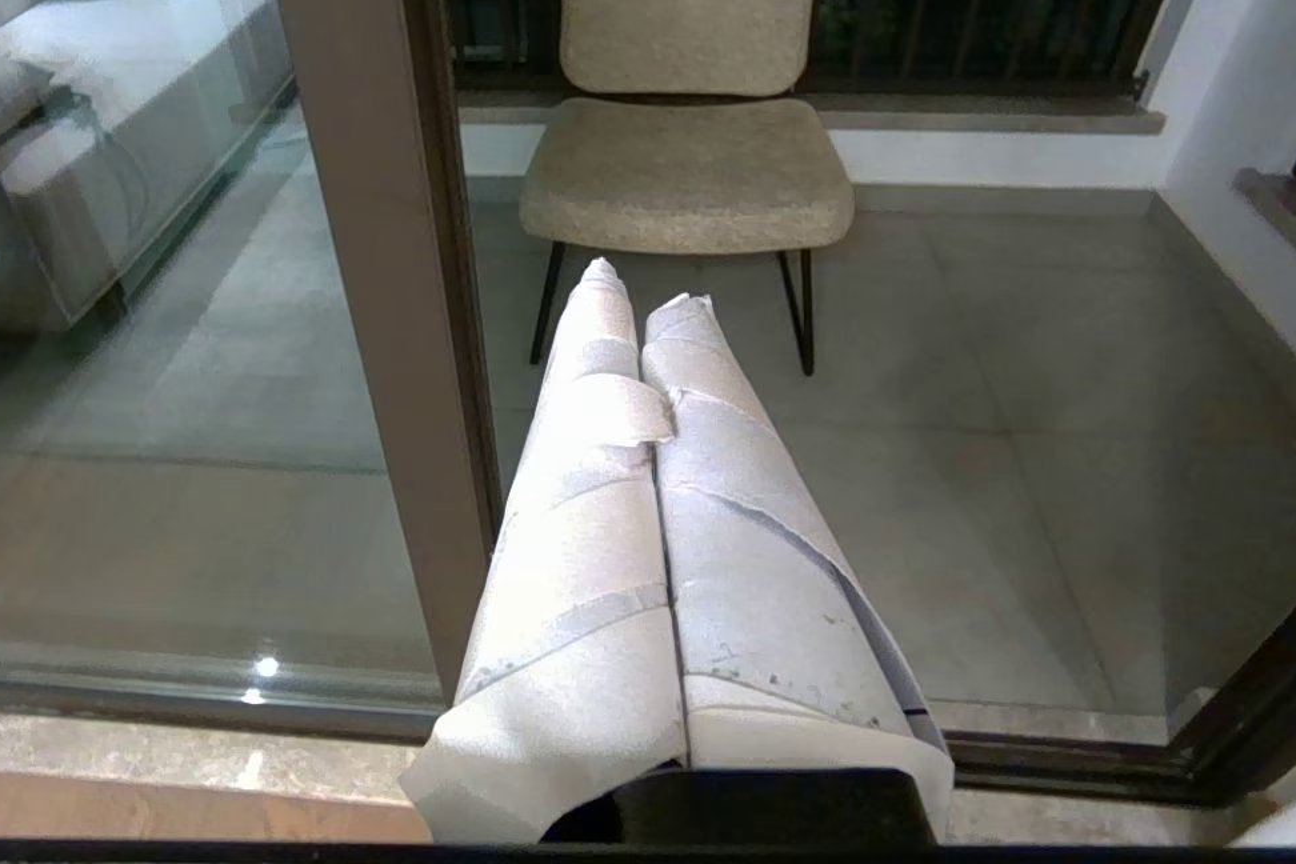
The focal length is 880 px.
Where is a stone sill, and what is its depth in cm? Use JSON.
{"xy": [855, 112], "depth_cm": 223.5}
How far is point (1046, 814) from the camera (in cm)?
119.7
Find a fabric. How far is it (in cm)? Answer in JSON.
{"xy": [652, 179], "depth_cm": 175.9}
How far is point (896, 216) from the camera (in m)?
2.338
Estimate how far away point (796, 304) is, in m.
2.054
